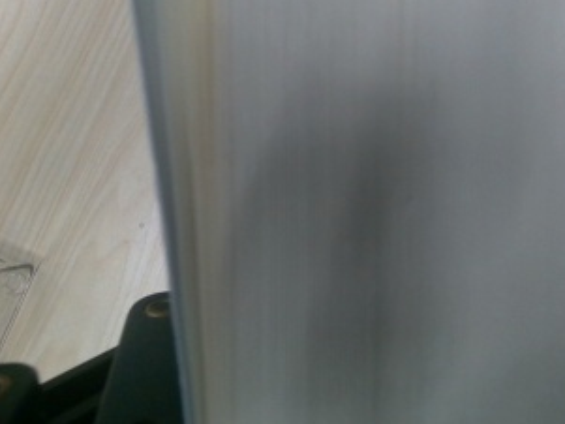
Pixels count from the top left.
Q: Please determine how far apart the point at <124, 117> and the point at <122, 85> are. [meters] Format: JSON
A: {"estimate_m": 0.022}
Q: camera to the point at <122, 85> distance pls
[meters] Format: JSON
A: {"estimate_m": 0.276}
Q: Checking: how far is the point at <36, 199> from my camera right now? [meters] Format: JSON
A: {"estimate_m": 0.275}
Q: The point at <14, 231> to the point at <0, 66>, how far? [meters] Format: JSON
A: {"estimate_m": 0.111}
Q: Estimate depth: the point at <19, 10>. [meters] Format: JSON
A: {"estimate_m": 0.277}
